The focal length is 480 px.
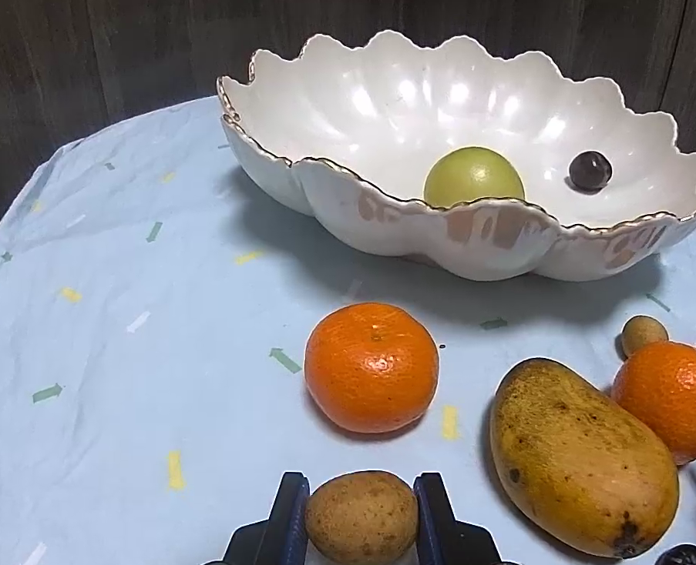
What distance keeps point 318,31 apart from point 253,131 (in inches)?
15.60

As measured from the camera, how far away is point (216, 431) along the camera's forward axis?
6.08 inches

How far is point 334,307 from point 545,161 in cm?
20.8

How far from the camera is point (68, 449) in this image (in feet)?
0.474

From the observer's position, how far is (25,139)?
37.1 centimetres

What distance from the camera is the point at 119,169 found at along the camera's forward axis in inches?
12.15

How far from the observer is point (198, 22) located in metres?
0.441

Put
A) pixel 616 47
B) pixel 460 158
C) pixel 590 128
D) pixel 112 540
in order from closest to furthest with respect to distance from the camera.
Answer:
pixel 112 540 → pixel 460 158 → pixel 590 128 → pixel 616 47

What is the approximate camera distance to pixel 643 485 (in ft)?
0.336

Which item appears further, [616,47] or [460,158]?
[616,47]

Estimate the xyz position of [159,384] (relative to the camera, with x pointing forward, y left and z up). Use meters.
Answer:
(0.169, 0.073, -0.037)

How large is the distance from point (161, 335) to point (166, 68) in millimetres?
381

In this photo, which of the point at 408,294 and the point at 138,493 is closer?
the point at 138,493

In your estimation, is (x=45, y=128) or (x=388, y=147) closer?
(x=388, y=147)

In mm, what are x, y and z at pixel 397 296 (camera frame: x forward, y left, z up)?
(209, -22, -6)

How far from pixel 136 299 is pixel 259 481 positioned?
111 millimetres

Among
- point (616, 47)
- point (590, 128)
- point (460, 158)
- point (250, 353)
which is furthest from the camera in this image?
point (616, 47)

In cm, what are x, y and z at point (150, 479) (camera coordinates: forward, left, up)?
(13.8, 6.7, -6.3)

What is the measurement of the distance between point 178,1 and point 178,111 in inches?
5.60

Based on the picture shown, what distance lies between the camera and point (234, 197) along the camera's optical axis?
272 mm

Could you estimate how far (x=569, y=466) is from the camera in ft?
0.372

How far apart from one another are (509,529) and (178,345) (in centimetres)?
14.3

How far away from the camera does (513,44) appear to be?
0.529m
